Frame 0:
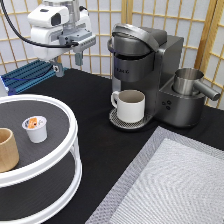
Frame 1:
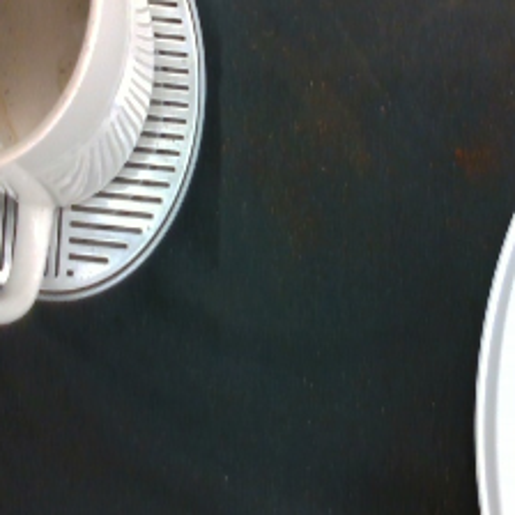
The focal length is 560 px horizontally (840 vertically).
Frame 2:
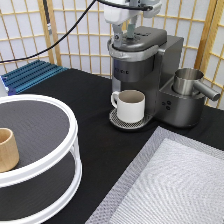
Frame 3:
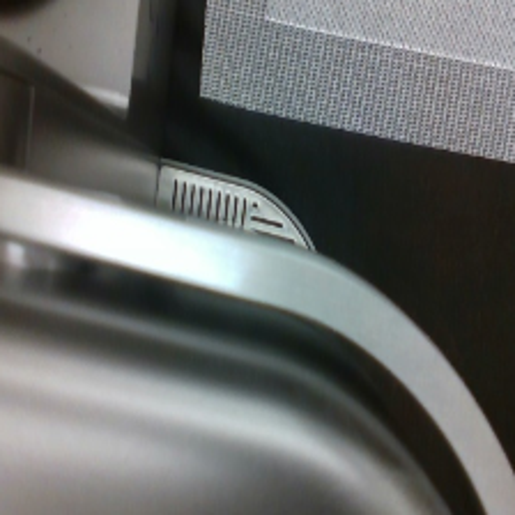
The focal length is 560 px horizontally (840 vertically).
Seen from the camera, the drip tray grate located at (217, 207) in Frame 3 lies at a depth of 0.37 m.
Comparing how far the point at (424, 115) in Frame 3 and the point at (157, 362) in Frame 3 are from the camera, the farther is the point at (424, 115) in Frame 3.
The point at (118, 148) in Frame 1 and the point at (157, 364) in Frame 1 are 0.09 m apart.
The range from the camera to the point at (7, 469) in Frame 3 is 0.08 m.
